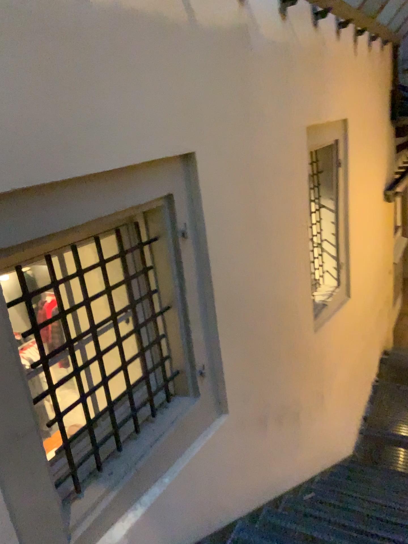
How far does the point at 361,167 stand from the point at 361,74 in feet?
2.94

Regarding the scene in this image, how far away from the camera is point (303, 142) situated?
3.27 meters

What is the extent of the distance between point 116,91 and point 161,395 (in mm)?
1346

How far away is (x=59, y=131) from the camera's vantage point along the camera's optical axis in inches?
52.1

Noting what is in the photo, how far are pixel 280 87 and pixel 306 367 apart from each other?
2085mm

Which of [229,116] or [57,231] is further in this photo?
[229,116]

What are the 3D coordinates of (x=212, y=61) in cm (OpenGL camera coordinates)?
(4, 94, -208)

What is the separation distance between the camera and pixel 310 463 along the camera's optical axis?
3646mm

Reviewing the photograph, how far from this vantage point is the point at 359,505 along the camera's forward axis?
109 inches

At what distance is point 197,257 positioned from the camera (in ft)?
6.90

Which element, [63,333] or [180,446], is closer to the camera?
[63,333]

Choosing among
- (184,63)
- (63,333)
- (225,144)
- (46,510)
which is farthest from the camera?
(225,144)

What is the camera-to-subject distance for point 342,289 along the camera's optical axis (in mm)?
4453

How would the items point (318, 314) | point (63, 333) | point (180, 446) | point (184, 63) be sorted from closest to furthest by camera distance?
point (63, 333) < point (184, 63) < point (180, 446) < point (318, 314)

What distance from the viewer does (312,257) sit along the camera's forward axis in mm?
4078

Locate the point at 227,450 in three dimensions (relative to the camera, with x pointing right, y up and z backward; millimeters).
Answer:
(129, -978, -2398)

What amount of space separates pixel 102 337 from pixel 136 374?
0.79ft

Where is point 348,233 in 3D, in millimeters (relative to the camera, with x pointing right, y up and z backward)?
(1439, 319, -4473)

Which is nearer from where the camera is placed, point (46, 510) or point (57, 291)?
point (46, 510)

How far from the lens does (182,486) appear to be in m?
2.00

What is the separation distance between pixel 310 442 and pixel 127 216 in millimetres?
2743

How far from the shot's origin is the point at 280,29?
8.98 ft

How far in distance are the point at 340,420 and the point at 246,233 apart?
9.57 feet
